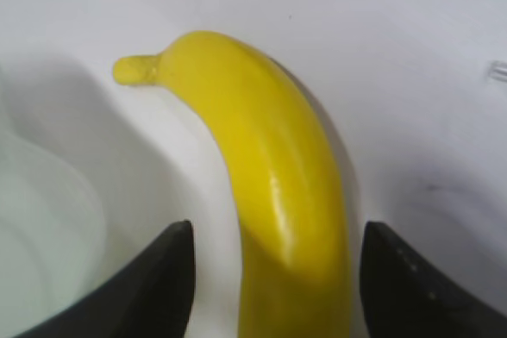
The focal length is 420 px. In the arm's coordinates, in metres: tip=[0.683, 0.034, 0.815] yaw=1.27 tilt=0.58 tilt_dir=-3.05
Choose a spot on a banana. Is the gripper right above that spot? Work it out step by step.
Banana: pixel (284, 188)
Going straight down, the gripper lands at: (276, 263)
Gap right in the image ≈ 0.003 m
Gap up in the image ≈ 0.021 m
Image right, in the arm's axes = (cos(yaw), sin(yaw)) = (cos(1.27), sin(1.27)) = (0.296, 0.955)
Image up, in the arm's axes = (-sin(yaw), cos(yaw)) = (-0.955, 0.296)
Move = gap right · image right + gap up · image up = 0.003 · (0.296, 0.955) + 0.021 · (-0.955, 0.296) = (-0.019, 0.009) m
Target = tip + move = (0.683, 0.034) + (-0.019, 0.009) = (0.664, 0.043) m
Length of the move = √((-0.019)² + 0.009²) = 0.021 m
Lined up (within 0.02 m)? 0.021 ≥ 0.02, so no
